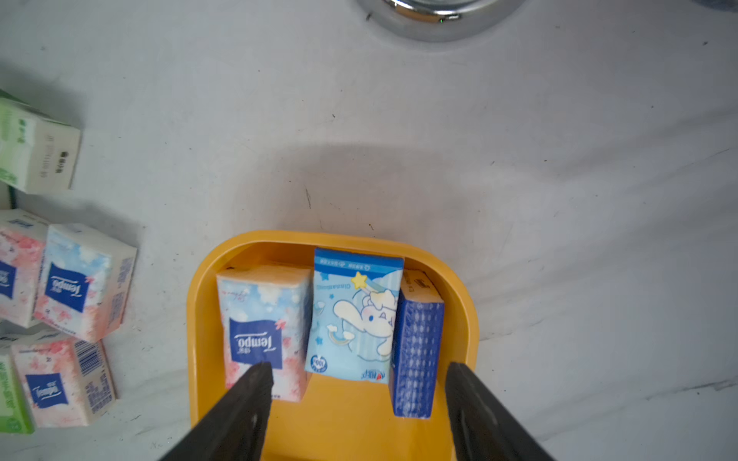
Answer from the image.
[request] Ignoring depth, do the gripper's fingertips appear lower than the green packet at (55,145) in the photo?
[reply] yes
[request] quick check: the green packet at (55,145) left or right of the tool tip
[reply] left
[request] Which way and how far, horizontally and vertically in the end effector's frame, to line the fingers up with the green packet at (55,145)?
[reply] left by 22.3 centimeters / up by 5.6 centimeters
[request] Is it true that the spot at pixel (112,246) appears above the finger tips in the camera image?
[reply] yes
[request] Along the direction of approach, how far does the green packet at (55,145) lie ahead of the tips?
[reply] 12.9 centimeters
